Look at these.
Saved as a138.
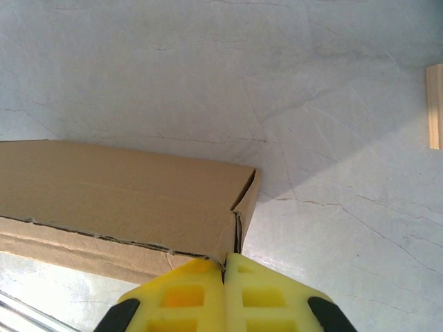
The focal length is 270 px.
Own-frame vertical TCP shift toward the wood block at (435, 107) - Up.
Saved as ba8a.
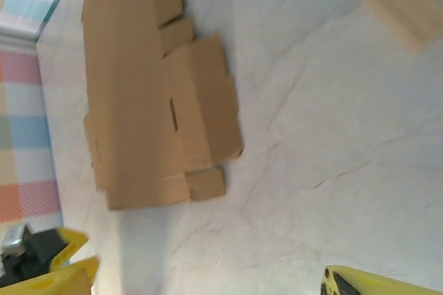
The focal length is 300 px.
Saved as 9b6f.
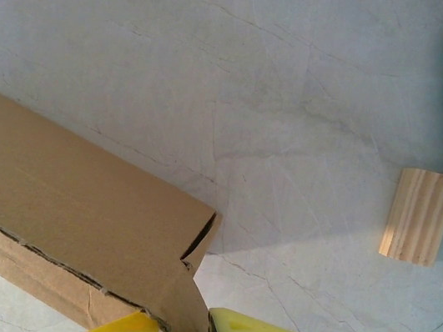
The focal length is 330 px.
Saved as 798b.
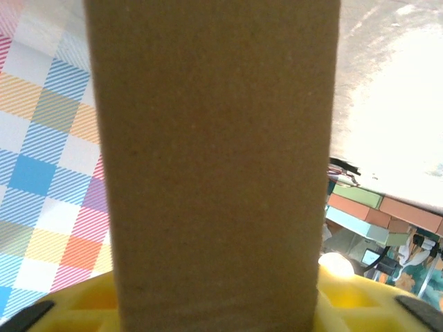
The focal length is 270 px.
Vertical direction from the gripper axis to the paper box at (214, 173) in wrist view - Up.
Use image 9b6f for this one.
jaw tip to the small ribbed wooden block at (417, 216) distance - 190 mm.
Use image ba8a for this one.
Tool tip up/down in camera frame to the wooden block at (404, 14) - Up.
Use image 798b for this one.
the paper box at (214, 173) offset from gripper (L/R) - Left by 2 mm.
